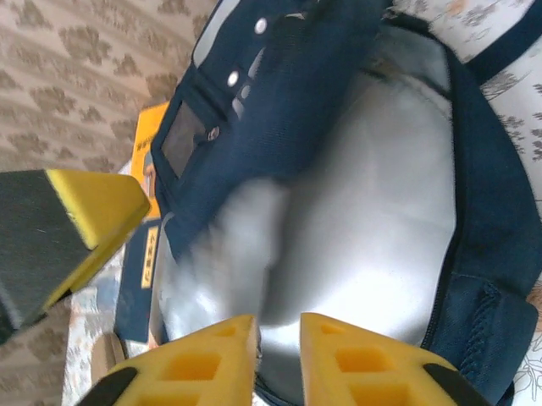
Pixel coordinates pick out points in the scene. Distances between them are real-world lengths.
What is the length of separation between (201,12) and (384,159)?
393 mm

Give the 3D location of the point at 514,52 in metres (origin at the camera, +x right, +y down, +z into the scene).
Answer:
(0.174, -0.108, 0.236)

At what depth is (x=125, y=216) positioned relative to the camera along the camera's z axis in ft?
0.461

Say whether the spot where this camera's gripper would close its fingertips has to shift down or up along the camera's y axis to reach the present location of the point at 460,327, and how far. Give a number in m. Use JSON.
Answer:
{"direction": "down", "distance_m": 0.030}

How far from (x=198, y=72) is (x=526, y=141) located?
1.100 ft

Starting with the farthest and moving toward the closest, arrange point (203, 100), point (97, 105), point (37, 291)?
1. point (97, 105)
2. point (203, 100)
3. point (37, 291)

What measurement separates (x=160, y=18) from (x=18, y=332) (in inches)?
19.30

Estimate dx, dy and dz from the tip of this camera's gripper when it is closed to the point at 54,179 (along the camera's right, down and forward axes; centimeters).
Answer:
(-8.3, -4.4, 3.0)

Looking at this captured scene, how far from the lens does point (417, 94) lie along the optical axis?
240 mm

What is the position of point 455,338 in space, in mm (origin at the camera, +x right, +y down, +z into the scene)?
(95, 71, 172)

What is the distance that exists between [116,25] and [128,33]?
0.72 inches

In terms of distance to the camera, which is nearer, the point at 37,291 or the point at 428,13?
the point at 37,291

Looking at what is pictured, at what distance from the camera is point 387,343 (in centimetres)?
7.2

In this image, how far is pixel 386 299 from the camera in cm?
23.3

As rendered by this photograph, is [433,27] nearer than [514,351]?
No

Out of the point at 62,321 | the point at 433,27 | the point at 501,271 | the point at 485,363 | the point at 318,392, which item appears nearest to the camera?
the point at 318,392

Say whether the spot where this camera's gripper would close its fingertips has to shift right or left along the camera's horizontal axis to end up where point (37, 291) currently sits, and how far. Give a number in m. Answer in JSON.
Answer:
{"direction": "left", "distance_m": 0.085}

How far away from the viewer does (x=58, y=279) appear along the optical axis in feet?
0.391

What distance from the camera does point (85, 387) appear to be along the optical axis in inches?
23.12

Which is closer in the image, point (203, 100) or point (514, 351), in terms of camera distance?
point (514, 351)

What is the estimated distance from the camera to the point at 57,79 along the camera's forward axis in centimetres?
54.3

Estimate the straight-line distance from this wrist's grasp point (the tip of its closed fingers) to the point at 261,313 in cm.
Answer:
20.8

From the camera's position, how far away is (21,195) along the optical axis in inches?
4.66

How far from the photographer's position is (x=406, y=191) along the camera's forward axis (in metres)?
0.236

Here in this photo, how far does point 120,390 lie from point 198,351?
1.8 cm

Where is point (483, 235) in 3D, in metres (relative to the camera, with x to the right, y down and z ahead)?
(0.122, 0.019, 0.191)

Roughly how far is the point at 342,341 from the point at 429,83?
0.727 feet
